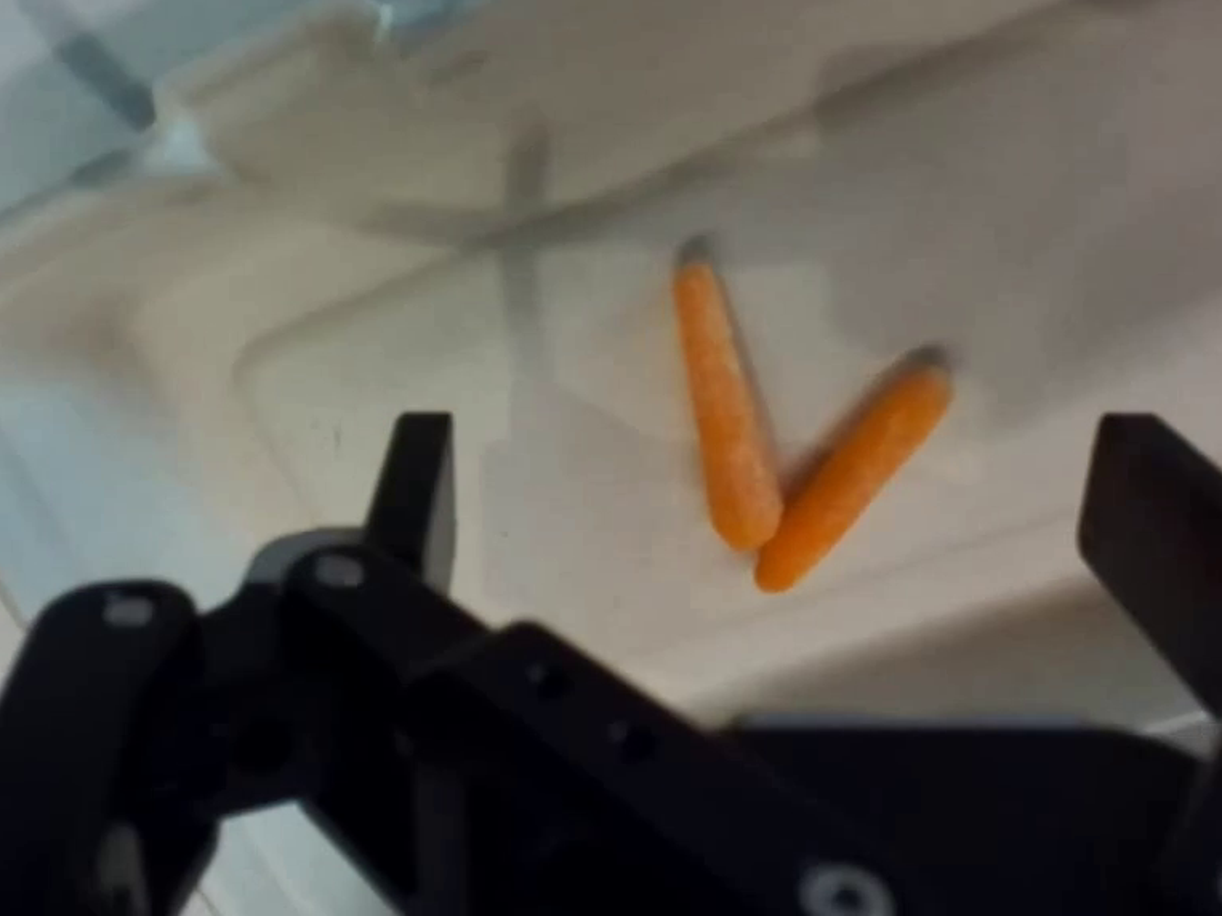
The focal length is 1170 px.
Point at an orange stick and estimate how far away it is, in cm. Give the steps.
Pixel: (910, 405)
Edges: (761, 588), (943, 366)
Size in pixels = sqrt((943 - 761)^2 + (588 - 366)^2) = 287 px
Real size ≈ 4.5 cm
Depth = focal length * real size / size in pixels = 1170 * 4.5 / 287 = 18.3 cm
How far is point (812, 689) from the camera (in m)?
0.206
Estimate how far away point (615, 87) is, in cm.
16.7
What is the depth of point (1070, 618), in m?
0.197
